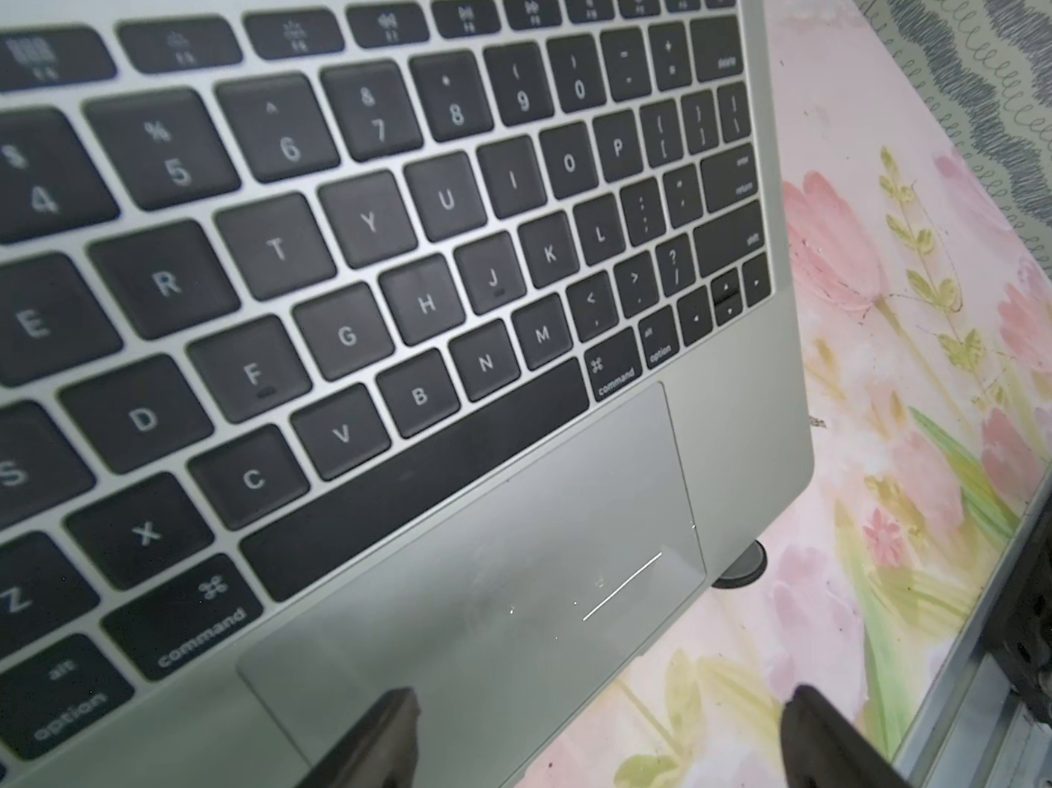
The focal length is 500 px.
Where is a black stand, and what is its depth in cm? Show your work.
Pixel: (752, 561)
Endpoints: (727, 588), (766, 550)
Size in pixels = √((766 - 727)² + (588 - 550)²) = 54 px
Actual size ≈ 2.4 cm
Distance = focal length · actual size / size in pixels = 500 · 2.4 / 54 = 22.2 cm
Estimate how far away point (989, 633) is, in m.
0.28
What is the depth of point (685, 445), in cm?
19.0
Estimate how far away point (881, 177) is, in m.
0.39
